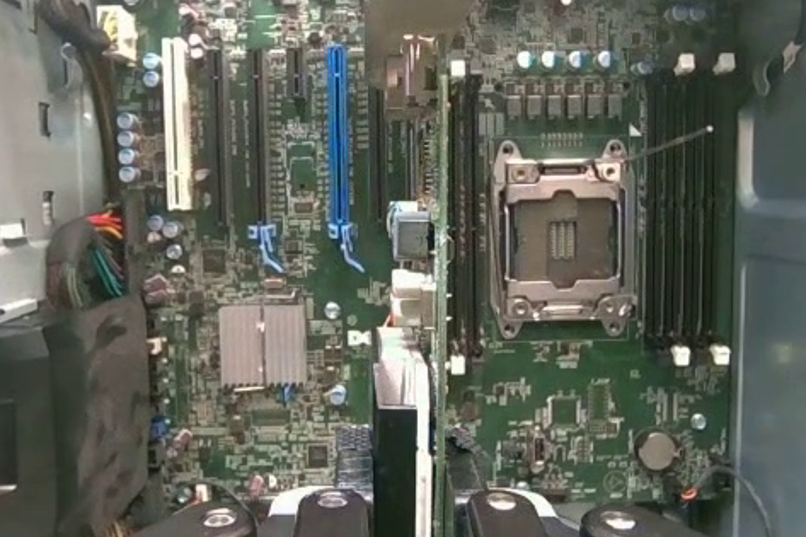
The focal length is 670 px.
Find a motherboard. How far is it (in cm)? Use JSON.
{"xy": [282, 188], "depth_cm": 35.1}
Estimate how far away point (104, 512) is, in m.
0.287
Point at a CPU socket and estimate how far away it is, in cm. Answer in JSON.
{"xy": [563, 224], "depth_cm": 34.9}
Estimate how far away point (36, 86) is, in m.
0.285
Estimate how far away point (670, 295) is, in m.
0.352
